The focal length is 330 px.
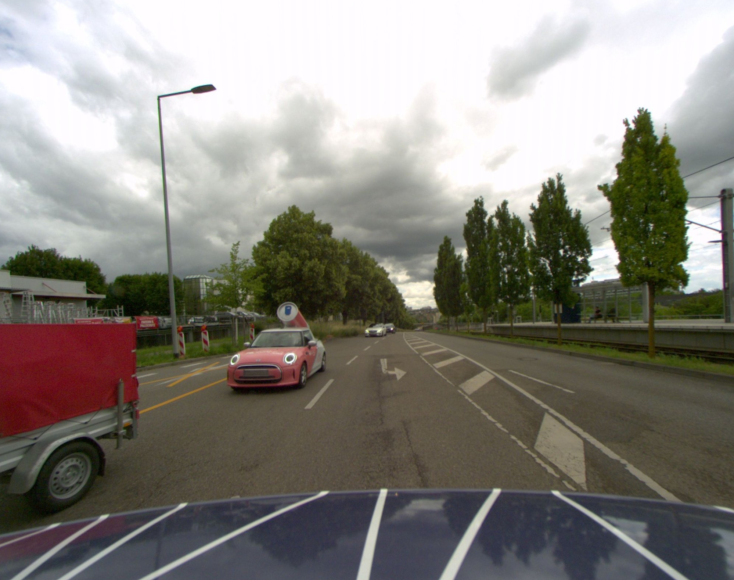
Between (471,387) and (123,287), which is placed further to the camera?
(123,287)

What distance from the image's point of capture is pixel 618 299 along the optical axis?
2224 centimetres

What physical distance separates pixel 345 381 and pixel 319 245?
21555 millimetres

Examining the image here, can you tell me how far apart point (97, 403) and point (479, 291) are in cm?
2589

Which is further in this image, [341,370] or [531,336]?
[531,336]

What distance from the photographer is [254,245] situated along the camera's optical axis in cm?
2984

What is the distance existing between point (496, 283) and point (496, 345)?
4667 millimetres

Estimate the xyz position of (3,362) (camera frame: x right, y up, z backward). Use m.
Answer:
(-2.82, -0.57, -2.71)

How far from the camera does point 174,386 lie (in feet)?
29.8

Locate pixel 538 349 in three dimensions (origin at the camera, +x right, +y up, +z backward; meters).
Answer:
(7.74, -2.67, -14.44)

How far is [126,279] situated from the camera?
7290 centimetres

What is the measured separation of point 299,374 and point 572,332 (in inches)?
937

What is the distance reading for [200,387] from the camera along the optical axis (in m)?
8.97

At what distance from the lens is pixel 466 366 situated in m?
11.1

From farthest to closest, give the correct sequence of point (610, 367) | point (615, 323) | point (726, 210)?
point (615, 323) → point (726, 210) → point (610, 367)

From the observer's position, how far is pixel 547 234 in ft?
50.8

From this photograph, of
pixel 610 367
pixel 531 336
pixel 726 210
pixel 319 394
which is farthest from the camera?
pixel 531 336

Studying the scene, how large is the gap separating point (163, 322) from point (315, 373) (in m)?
23.4

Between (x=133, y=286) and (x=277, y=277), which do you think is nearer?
(x=277, y=277)

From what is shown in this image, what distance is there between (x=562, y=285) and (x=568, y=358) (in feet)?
14.7

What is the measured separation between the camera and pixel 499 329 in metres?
40.2

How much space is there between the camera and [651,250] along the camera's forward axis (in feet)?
32.9

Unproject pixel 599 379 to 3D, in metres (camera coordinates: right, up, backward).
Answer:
(5.82, -2.24, -7.86)
